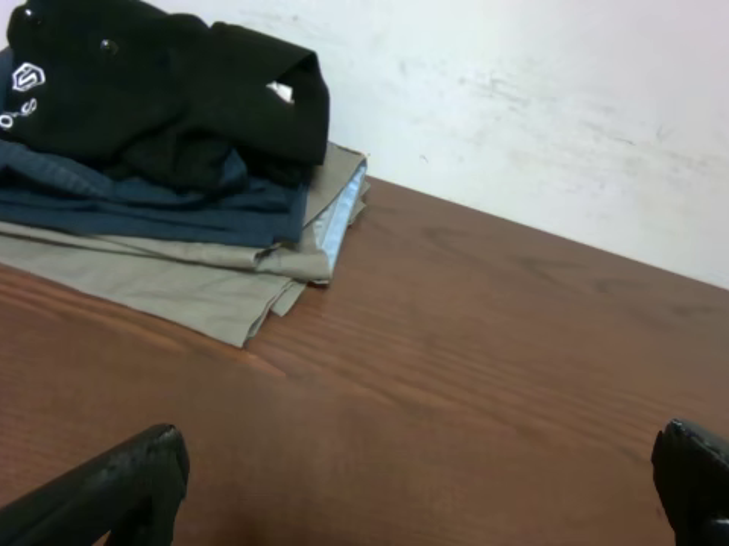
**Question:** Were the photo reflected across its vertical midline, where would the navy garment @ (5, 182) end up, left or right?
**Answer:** right

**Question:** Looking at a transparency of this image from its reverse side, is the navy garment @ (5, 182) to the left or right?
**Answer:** right

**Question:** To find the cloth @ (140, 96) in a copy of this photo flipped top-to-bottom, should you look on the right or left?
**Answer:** left

